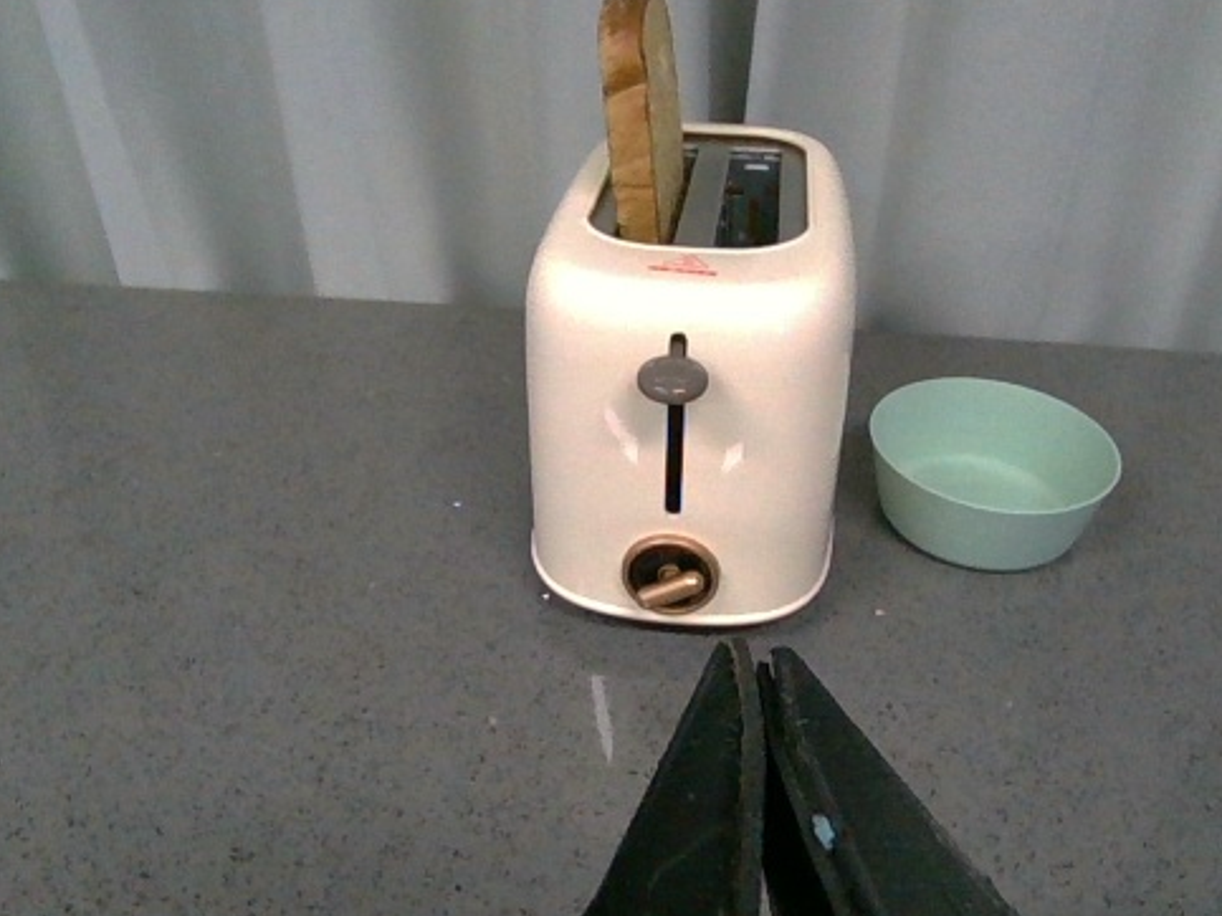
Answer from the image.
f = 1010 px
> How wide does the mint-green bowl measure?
11 centimetres
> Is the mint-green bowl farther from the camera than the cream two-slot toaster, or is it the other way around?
the mint-green bowl
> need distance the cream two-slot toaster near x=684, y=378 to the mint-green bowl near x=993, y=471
27 centimetres
